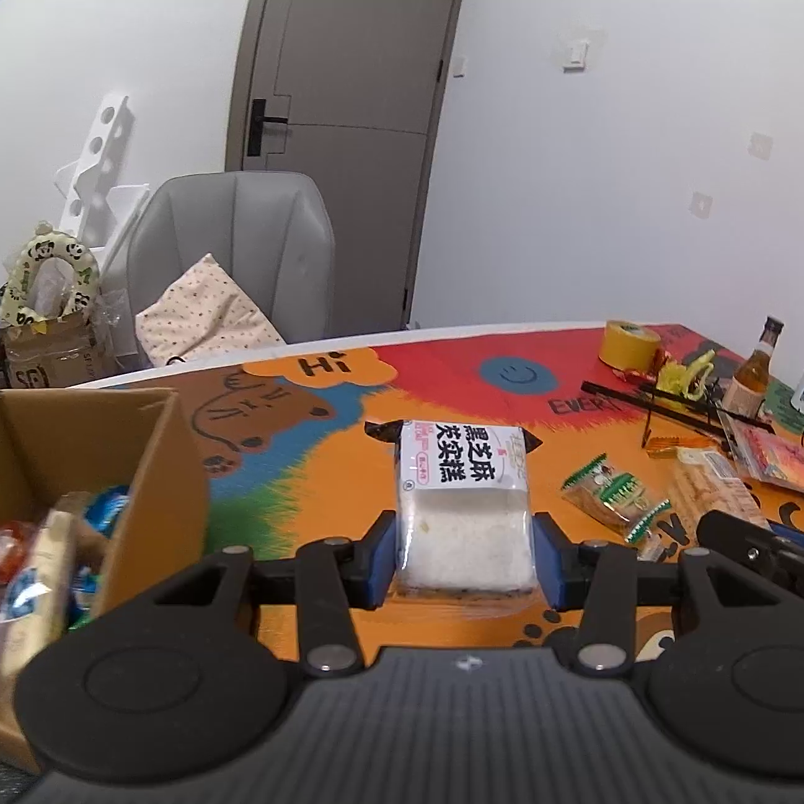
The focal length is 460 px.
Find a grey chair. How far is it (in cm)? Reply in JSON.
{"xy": [243, 259], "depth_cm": 91.3}
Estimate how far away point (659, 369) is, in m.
0.60
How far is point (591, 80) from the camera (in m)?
1.00
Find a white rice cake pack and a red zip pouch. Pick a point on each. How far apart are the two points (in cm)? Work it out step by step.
White rice cake pack: at (463, 494), depth ~ 14.6 cm
Red zip pouch: at (795, 460), depth ~ 43.9 cm
Difference across the image ~ 38.4 cm
Depth difference = 43.9 - 14.6 = 29.3 cm
Distance = sqrt(difference across the image**2 + depth difference**2) = sqrt(38.4**2 + 29.3**2) = 48.3 cm
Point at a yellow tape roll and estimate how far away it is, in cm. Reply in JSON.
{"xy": [627, 343], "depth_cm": 59.1}
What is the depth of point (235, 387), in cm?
42.5
